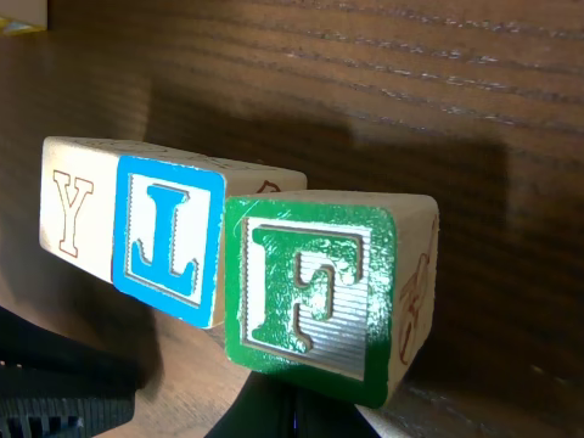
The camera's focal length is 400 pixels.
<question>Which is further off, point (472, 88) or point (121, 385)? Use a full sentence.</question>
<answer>Ranking point (472, 88) and point (121, 385) by depth, the farther comes out as point (121, 385).</answer>
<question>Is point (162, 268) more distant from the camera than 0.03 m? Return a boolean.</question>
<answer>true</answer>
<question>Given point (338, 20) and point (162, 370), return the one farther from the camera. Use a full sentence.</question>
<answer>Between point (338, 20) and point (162, 370), the greater distance from the camera belongs to point (162, 370).</answer>
